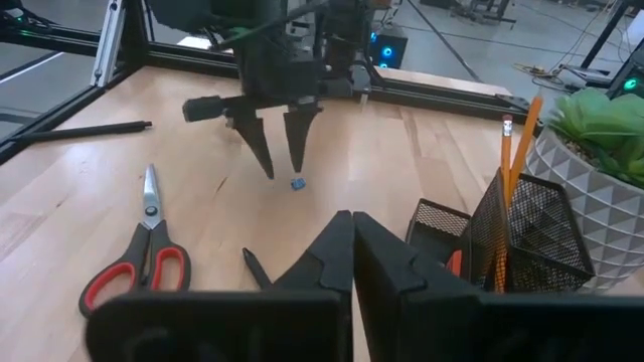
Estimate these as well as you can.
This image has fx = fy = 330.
Input: Range to point x=298, y=61? (Unit: centimetres) Roughly is fine. Spell it out.
Output: Thirty centimetres.
Input: Range to point x=83, y=254? (Unit: centimetres) Roughly is fine. Spell it out.
Output: Twenty-seven centimetres.
Input: Range to point x=282, y=207? (Unit: centimetres) Roughly is fine. Spell it out.
Output: Thirty-five centimetres.
Input: Range to point x=625, y=83? (Unit: centimetres) Roughly is fine. Spell it out.
Output: Two hundred eighty-two centimetres.
Input: Range to point x=414, y=126? (Unit: centimetres) Roughly is fine. Spell it out.
Output: Fifty-four centimetres.
Input: Range to point x=222, y=274? (Unit: centimetres) Roughly is fine. Spell it out.
Output: Twenty-eight centimetres.
Input: distance from camera to point x=131, y=94? (Unit: centimetres) Roughly is fine. Spell it out.
Output: Fifty centimetres.
